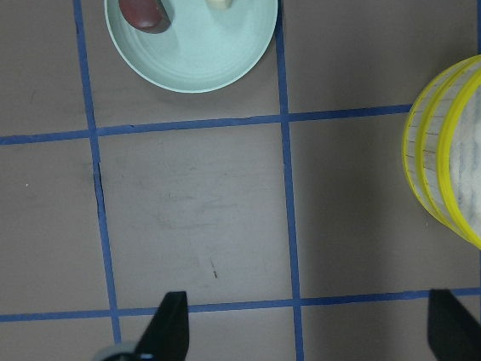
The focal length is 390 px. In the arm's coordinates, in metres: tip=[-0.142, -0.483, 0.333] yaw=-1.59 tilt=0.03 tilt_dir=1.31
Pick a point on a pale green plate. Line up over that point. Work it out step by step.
Pale green plate: pixel (209, 48)
Where the gripper would land: (293, 177)
Error right in the image ≈ -0.102 m
Error up in the image ≈ 0.160 m
Image right, in the arm's axes = (cos(yaw), sin(yaw)) = (cos(-1.59), sin(-1.59)) = (-0.019, -1.000)
Image up, in the arm's axes = (-sin(yaw), cos(yaw)) = (1.000, -0.019)
Move = error right × image right + error up × image up = -0.102 × (-0.019, -1.000) + 0.160 × (1.000, -0.019) = (0.162, 0.099) m
New position = tip + move = (-0.142, -0.483) + (0.162, 0.099) = (0.020, -0.384) m
Length of the move = √(0.162² + 0.099²) = 0.190 m
Lined up before the move (within 0.02 m)? 0.190 ≥ 0.02, so no
